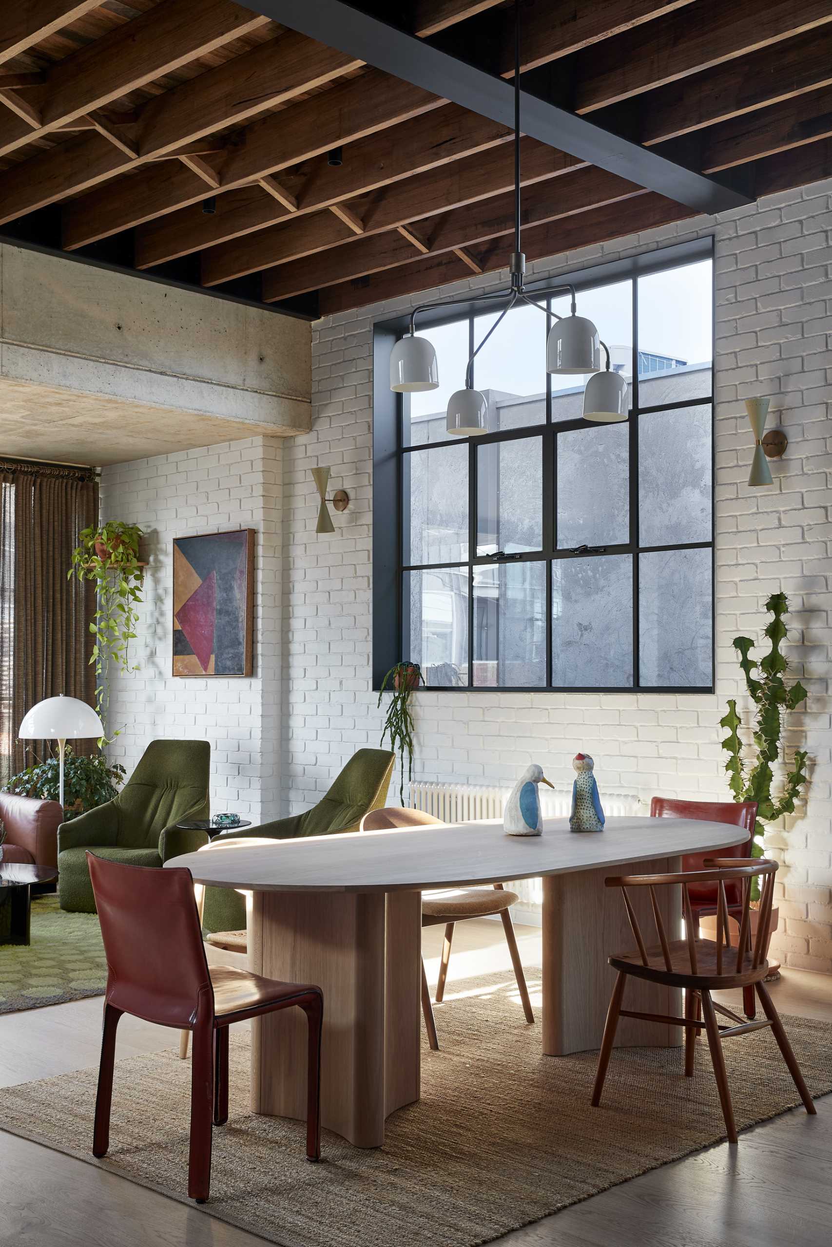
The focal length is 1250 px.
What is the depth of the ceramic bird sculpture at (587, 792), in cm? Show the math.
Edges: (586, 753), (586, 832)
Actual span ≈ 26.5 cm
Span in the image = 832 - 753 = 79 px
Depth = focal length * actual span / span in the image = 1250 * 26.5 / 79 = 419.3 cm
